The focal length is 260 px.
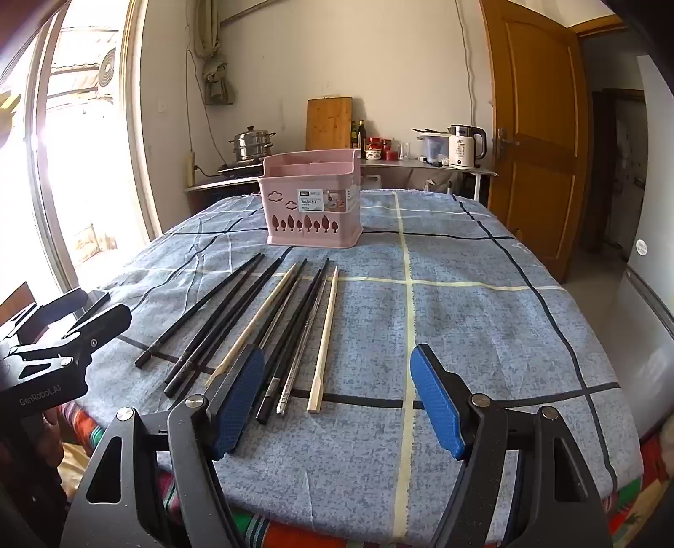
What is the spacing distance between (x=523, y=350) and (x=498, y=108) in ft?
4.796

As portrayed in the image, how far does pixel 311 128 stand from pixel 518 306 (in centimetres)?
167.6

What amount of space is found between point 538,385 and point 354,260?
25.6 centimetres

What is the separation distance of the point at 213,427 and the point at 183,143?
1759mm

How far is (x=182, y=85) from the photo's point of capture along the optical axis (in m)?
1.060

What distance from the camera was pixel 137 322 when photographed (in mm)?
238

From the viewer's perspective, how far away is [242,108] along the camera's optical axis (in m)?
1.487

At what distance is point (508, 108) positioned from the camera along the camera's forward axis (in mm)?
934

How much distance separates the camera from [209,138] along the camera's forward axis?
57.55 inches

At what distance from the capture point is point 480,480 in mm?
40

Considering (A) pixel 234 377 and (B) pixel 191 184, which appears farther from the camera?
(B) pixel 191 184

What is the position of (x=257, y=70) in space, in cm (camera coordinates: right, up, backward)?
(-55.6, 151.4, -132.1)

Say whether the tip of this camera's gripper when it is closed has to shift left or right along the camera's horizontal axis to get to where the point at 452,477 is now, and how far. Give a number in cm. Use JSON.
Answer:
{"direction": "right", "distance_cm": 6.5}

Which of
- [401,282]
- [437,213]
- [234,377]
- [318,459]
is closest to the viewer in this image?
[234,377]

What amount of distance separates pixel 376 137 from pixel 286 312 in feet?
5.190

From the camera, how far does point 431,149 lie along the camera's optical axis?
50.97 inches

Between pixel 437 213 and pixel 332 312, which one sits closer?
pixel 332 312

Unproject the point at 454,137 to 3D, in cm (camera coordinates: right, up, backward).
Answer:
(60.5, 74.0, -106.3)

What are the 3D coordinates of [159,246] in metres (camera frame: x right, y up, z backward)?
(-0.369, 0.077, -0.450)

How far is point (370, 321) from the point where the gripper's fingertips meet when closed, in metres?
0.108

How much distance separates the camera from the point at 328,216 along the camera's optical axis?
0.358 m

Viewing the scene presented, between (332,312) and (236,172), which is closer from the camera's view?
(332,312)

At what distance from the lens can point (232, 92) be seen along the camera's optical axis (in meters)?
1.419

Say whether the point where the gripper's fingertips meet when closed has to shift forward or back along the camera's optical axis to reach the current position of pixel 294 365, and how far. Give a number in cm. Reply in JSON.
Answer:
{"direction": "forward", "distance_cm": 6.2}

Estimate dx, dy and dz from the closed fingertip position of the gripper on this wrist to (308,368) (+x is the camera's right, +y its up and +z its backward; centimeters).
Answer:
(-2.1, -2.9, -6.2)

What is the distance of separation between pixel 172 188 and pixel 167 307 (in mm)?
1402

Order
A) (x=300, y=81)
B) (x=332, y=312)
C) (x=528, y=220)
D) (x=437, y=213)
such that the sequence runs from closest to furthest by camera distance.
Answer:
(x=332, y=312), (x=437, y=213), (x=528, y=220), (x=300, y=81)
